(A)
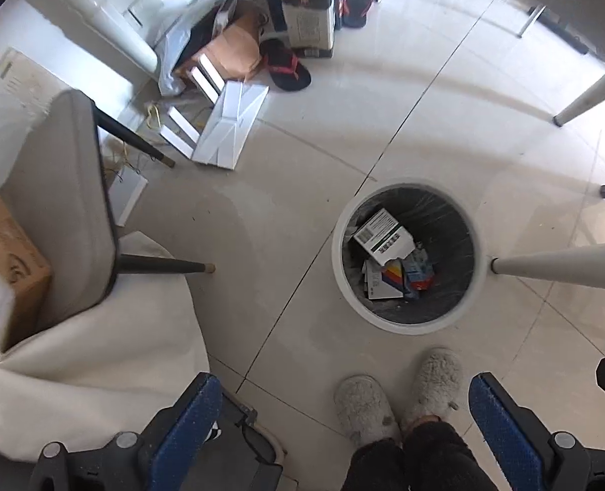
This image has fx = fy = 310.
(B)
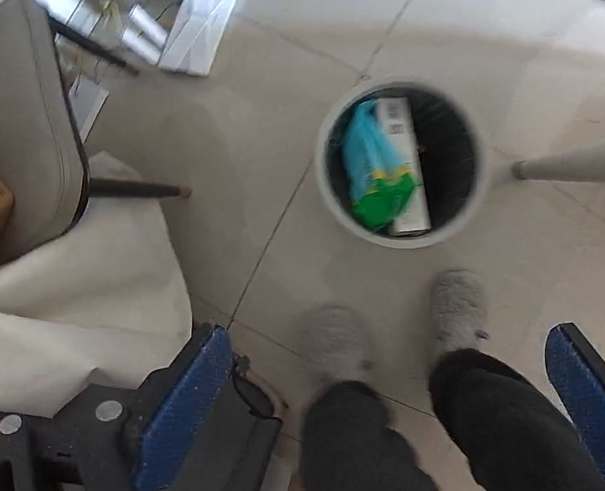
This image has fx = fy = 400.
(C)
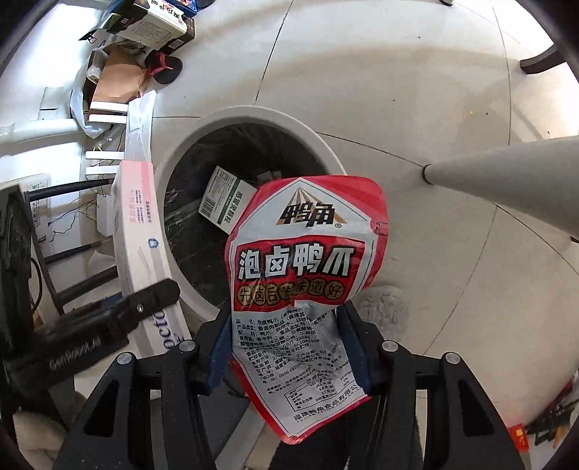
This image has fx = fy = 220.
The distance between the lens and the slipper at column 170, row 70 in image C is 44.3 centimetres.
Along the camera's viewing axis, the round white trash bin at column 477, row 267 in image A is 44.5 centimetres out.
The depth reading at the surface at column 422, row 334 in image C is 45.1 centimetres.
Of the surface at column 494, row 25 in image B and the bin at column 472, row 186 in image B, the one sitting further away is the surface at column 494, row 25 in image B.
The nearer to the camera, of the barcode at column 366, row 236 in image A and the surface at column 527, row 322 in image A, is the barcode at column 366, row 236 in image A.
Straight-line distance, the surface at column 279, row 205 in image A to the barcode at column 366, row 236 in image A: 30.1 centimetres.
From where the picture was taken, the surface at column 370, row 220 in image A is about 54.6 centimetres away.
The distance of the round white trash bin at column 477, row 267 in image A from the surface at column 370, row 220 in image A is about 20.6 centimetres.
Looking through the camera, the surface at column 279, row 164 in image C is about 30.1 centimetres away.
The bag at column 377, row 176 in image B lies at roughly 51.1 centimetres from the camera.
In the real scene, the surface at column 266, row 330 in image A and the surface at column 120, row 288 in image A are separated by 39.5 centimetres, point to point.
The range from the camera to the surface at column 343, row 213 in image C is 8.4 centimetres.
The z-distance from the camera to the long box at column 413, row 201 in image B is 53.8 centimetres.
